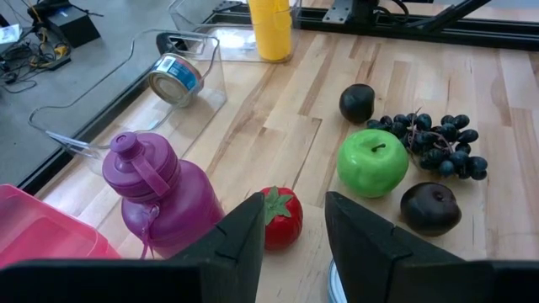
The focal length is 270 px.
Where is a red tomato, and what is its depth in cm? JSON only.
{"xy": [280, 216], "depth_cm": 27.3}
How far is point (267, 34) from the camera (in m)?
0.51
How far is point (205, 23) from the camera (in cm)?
68.7
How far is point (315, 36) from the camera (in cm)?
60.9
